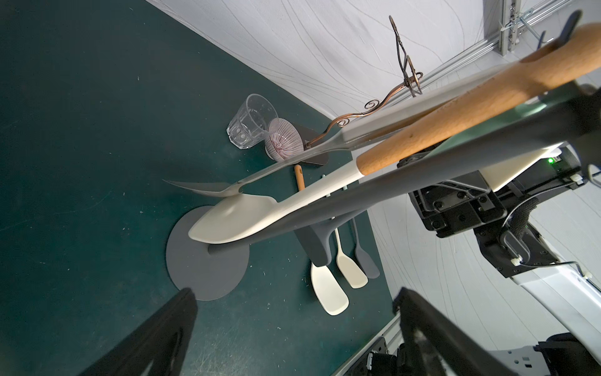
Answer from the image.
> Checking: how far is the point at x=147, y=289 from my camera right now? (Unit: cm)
26.9cm
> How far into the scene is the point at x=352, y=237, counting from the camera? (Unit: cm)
68.9cm
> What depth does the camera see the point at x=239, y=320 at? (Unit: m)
0.339m
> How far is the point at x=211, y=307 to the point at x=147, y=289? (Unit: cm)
9.2cm
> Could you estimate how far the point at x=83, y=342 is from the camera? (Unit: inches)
8.6in
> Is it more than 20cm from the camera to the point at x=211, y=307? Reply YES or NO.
YES
